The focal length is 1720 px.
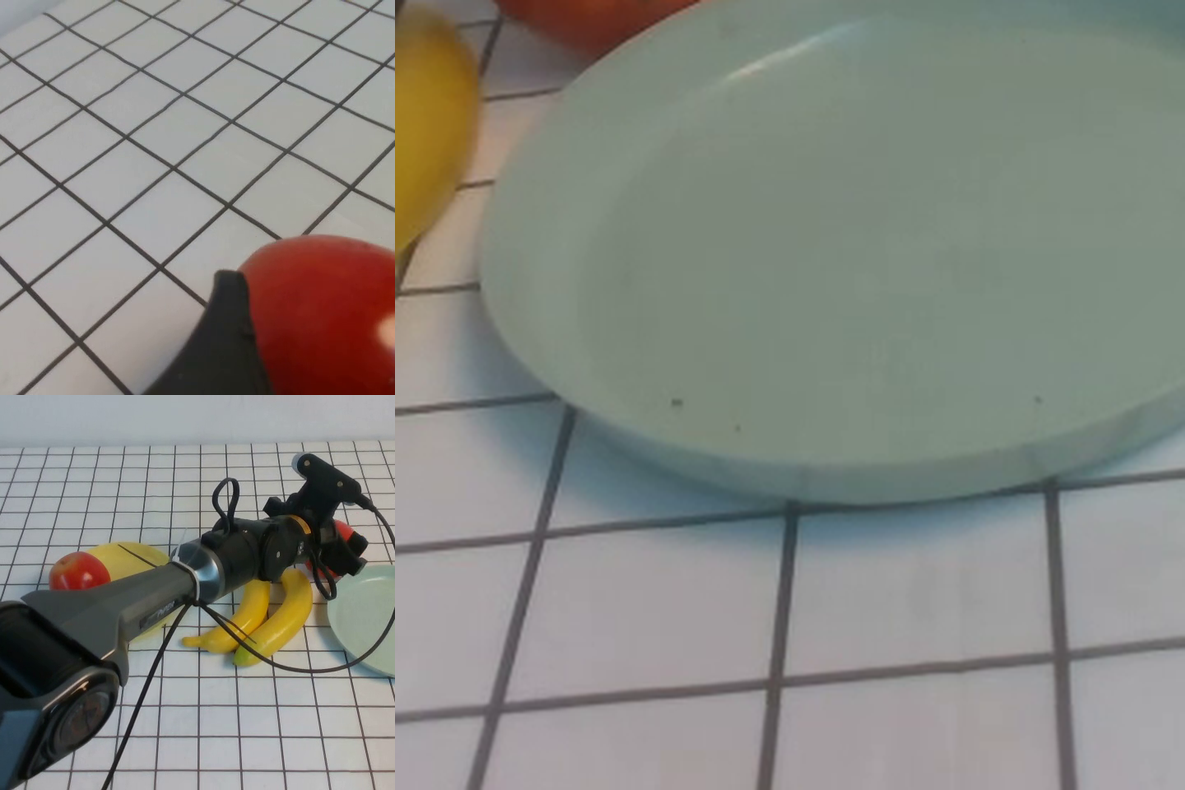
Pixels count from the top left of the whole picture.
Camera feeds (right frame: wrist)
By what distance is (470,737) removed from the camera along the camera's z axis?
0.31 m

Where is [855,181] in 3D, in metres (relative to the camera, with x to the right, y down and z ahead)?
(0.015, -0.051, 0.409)

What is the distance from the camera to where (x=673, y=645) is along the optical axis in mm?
320

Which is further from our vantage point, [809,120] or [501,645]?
[809,120]

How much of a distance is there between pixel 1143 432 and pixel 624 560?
103 mm

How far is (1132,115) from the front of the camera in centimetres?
40.7

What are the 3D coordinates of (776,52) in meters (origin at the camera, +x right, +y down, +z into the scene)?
(-0.004, -0.088, 0.449)

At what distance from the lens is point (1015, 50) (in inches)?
17.23

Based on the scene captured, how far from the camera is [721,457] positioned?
0.33 m

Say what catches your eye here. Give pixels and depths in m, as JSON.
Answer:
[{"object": "blue-green plate", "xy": [926, 200], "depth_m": 0.398}]

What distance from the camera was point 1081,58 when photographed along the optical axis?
0.43 metres

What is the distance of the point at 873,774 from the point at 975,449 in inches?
2.49

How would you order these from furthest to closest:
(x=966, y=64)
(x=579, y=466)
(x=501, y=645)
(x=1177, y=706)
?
(x=966, y=64) > (x=579, y=466) > (x=501, y=645) > (x=1177, y=706)

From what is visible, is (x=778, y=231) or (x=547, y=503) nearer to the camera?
(x=547, y=503)

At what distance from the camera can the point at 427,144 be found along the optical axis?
0.42 meters

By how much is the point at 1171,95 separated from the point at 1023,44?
0.151 feet

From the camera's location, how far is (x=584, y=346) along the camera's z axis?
379mm

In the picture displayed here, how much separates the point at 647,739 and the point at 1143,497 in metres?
0.10
